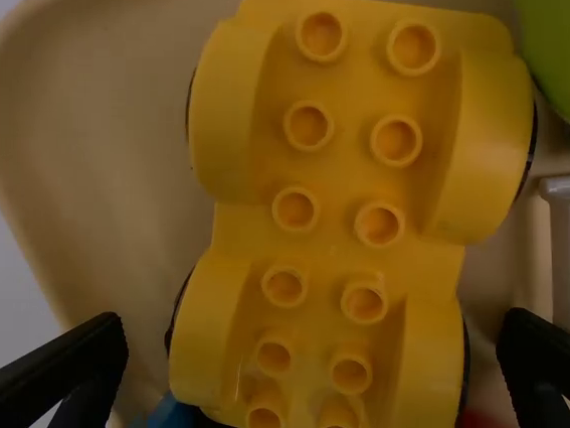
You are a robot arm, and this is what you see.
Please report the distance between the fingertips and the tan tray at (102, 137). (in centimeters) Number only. 7.4
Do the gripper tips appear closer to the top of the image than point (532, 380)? yes
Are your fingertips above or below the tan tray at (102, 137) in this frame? below
